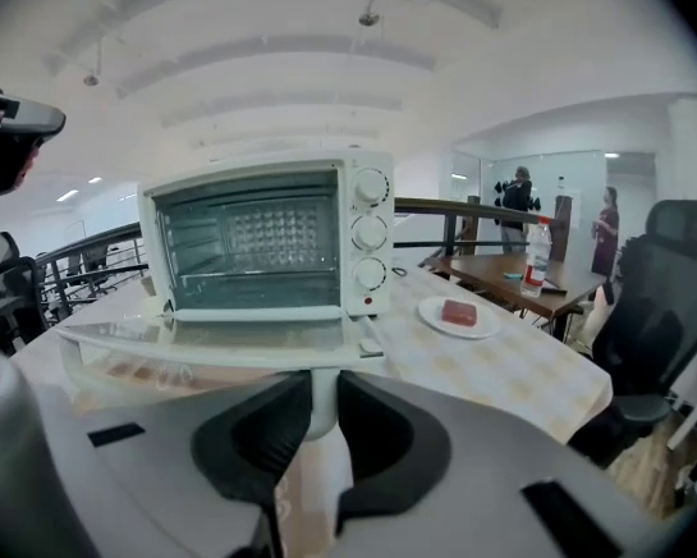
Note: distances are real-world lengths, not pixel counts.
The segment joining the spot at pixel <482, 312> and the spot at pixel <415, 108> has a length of 4.66 m.
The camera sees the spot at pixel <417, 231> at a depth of 2.64 m.
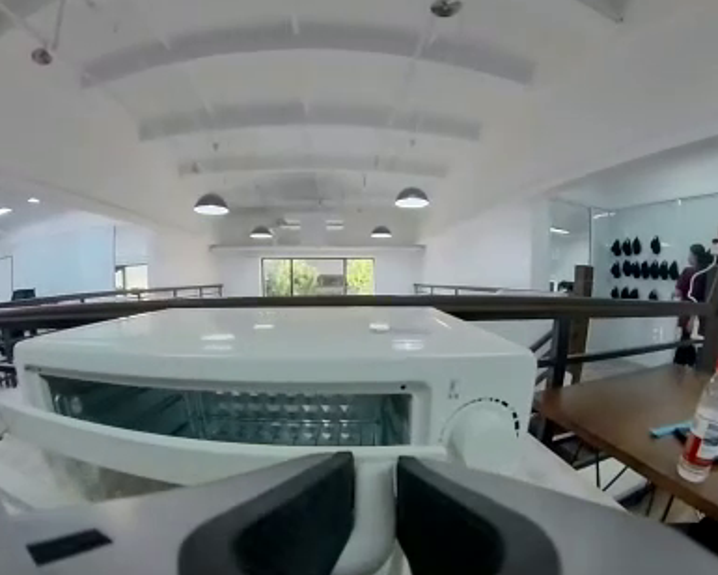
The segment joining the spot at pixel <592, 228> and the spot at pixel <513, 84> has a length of 2.41 m.
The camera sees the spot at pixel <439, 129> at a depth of 4.09 m.
